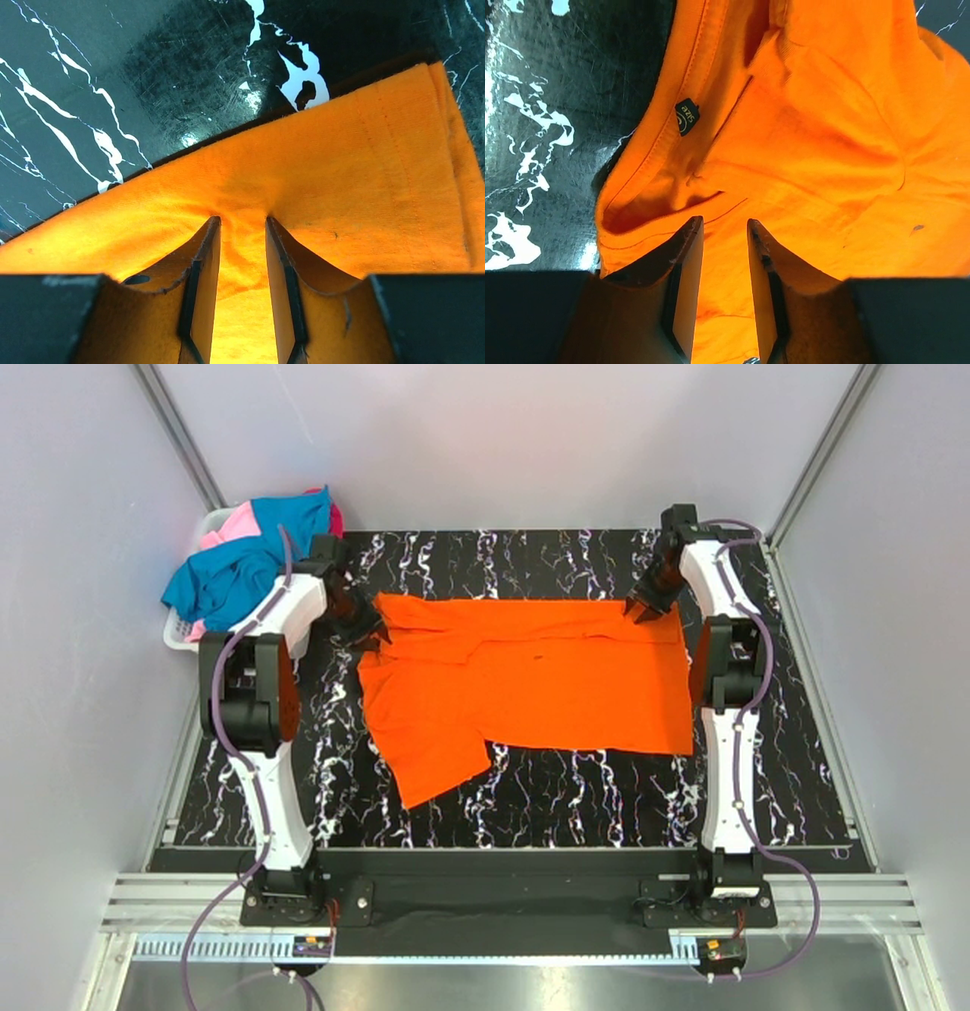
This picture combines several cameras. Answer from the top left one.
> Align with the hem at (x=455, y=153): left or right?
The answer is right.
